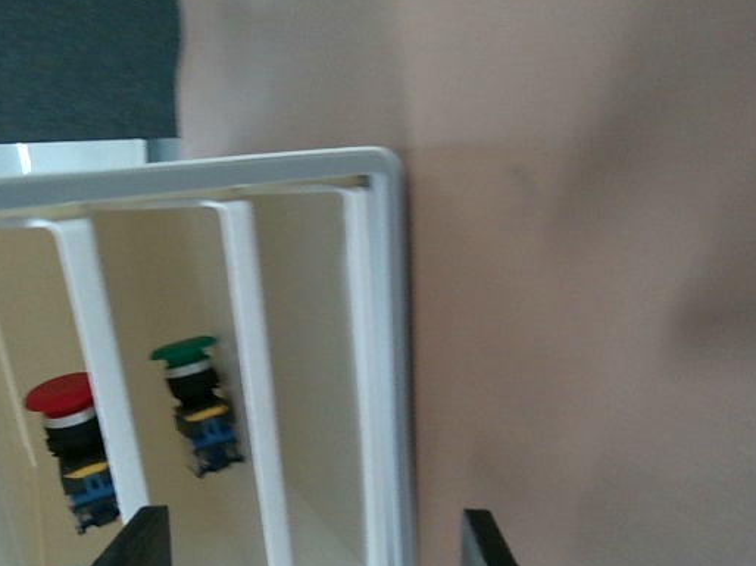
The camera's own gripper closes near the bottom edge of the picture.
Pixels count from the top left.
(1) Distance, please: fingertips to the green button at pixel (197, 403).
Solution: 7.6 inches.
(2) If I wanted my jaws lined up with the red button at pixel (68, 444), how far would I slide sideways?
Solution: Left: 5.5 inches.
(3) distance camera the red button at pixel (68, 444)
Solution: 11.8 inches.
